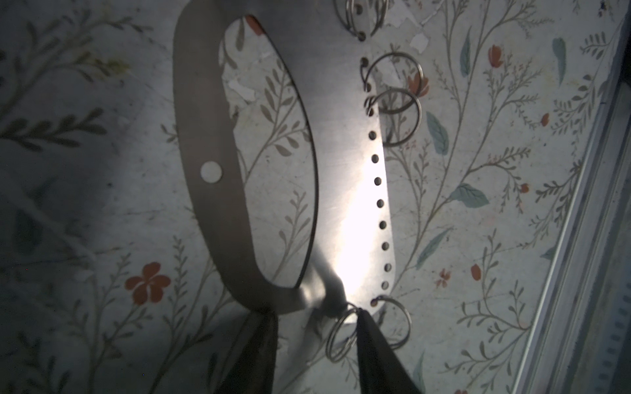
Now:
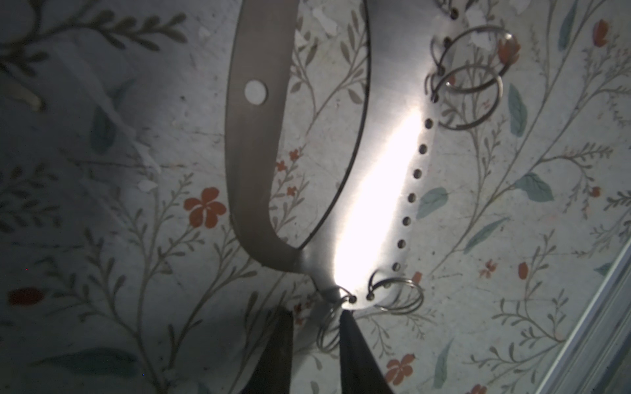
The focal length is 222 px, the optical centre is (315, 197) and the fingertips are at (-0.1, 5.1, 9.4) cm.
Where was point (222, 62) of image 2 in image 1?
[147, 145]
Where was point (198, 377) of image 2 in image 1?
out of view
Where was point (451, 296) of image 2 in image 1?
[413, 311]
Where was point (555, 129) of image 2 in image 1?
[476, 142]
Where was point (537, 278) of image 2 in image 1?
[491, 276]
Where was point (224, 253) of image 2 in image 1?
[175, 323]
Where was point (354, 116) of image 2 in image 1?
[286, 167]
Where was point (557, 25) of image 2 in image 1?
[456, 56]
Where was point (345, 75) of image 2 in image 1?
[270, 133]
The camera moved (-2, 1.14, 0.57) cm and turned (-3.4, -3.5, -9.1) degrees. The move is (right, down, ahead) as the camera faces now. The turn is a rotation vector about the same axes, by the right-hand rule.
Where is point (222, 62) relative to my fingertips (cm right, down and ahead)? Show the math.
In image 1: (147, 145)
Lens distortion: small
Corrected for the turn = (147, 145) rotated by (3.4, 3.5, 9.1) degrees = (175, 109)
Shift in x = 175 − 222 = -47 px
Pixels from centre = 175 − 315 = -140 px
Depth = (focal length × move right − pixels from centre × move ahead) ÷ shift = (222 × (-2) − (-140) × 0.57) ÷ (-47) = (-444 − (-79.8)) ÷ (-47) = -364.2 ÷ (-47) = 7.7 cm
Right of the camera ≈ -3.2 cm
Down from the camera ≈ -4.4 cm
Offset = (right, down, depth) − fingertips = (-3.2, -4.4, 7.7) − (-0.1, 5.1, 9.4) = (-3.1, -9.5, -1.7) cm
Would the fingertips close on that exact spot? no
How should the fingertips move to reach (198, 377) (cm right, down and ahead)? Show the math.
In image 1: out of view, so can't triangulate
Depth ≈ 9.2 cm
Right of the camera ≈ -4.9 cm
Down from the camera ≈ 7.1 cm
Offset = (right, down, depth) − fingertips = (-4.9, 7.1, 9.2) − (-0.1, 5.1, 9.4) = (-4.8, 2.0, -0.2) cm
Would the fingertips close on that exact spot? maybe
